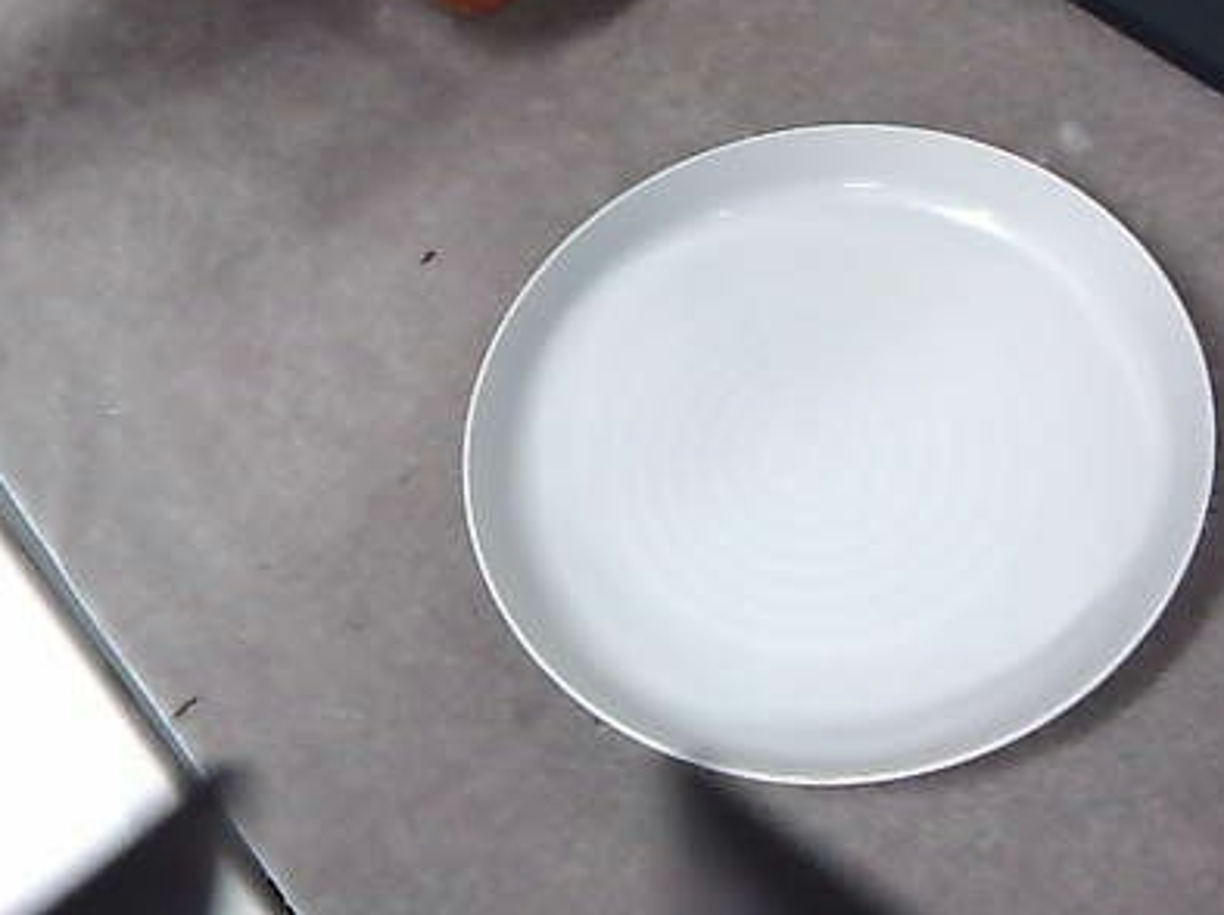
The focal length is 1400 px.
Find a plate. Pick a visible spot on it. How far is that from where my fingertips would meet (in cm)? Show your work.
Where the fingertips would meet: at (456, 802), depth ~ 12.3 cm
Plate: at (839, 446), depth ~ 37.4 cm
Forward = object depth - fingertip depth = 37.4 - 12.3 = 25.1 cm
Right of the fingertips ~ 10.4 cm
Down from the fingertips ~ -3.5 cm
Total distance = sqrt(forward**2 + right**2 + down**2) = sqrt(25.1**2 + 10.4**2 + (-3.5)**2) = 27.4 cm
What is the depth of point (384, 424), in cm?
42.8
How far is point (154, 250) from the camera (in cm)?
48.9
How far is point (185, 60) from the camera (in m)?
0.521
